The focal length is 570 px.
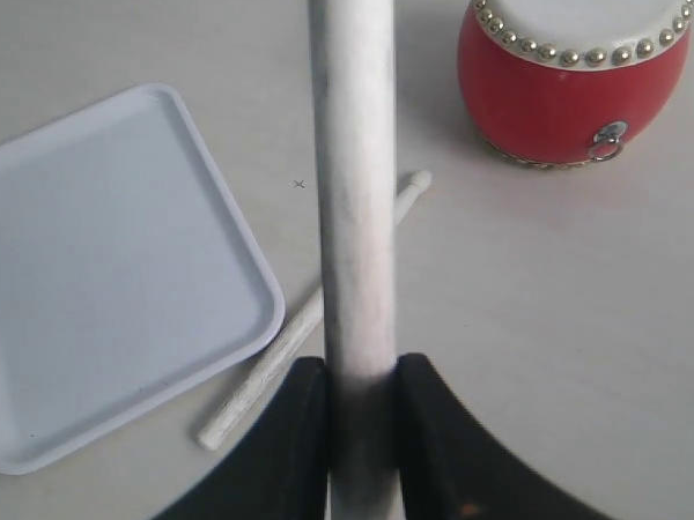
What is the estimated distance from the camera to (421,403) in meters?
0.094

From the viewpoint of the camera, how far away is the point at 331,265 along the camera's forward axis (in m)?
0.099

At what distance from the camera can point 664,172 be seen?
14.95 inches

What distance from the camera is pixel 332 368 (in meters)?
0.105

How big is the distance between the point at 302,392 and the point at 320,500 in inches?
0.72

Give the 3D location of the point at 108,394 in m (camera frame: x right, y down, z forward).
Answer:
(-0.144, 0.081, 0.351)

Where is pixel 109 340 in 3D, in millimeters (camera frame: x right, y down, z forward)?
(-151, 51, 368)

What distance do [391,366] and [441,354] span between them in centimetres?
24.1

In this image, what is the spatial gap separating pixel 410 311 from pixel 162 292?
0.164 meters

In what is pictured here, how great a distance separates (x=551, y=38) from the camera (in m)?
0.310

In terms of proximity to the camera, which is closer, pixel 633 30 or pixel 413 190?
pixel 633 30

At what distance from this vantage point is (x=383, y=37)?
0.088m

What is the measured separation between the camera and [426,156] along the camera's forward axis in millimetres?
411

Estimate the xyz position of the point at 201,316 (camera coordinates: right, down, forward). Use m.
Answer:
(-0.093, 0.036, 0.369)

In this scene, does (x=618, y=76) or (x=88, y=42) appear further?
(x=88, y=42)

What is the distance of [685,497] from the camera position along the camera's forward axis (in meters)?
0.288

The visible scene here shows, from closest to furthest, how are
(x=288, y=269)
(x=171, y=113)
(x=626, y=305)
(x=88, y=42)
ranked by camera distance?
(x=626, y=305) < (x=288, y=269) < (x=171, y=113) < (x=88, y=42)

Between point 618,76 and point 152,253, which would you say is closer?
point 618,76

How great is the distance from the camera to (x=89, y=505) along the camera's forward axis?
1.059 ft

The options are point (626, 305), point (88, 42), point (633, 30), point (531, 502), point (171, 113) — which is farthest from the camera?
point (88, 42)

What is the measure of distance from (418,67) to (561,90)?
0.530 feet

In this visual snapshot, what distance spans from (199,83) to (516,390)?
345 millimetres

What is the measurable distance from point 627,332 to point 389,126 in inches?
11.47
